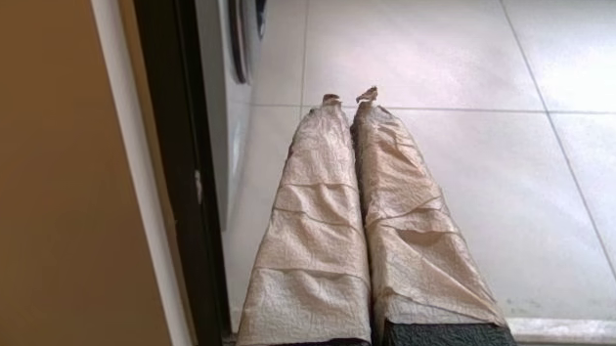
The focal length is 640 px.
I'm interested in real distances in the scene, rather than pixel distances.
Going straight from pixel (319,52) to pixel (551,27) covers 68 centimeters.
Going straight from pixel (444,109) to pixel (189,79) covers 107 centimeters.
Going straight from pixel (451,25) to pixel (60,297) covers 146 centimeters.
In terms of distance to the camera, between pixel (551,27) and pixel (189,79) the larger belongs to pixel (551,27).
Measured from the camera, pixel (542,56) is 172 centimeters away.
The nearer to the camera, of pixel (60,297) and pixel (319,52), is pixel (60,297).
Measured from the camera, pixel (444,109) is 157 centimeters away.
